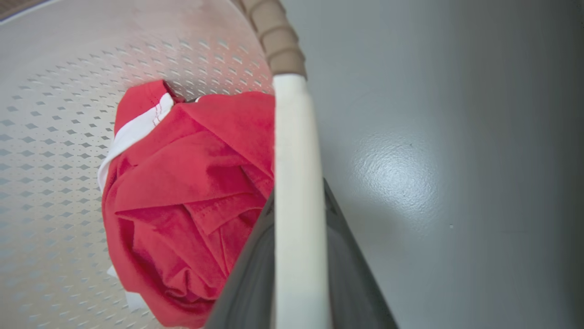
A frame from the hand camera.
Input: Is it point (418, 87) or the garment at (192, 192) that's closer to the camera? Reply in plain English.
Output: It looks like the garment at (192, 192) is nearer.
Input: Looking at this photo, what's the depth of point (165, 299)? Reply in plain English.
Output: About 155 mm.
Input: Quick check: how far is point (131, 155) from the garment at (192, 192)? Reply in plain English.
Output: approx 69 mm
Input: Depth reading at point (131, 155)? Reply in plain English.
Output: It's roughly 169 mm from the lens.
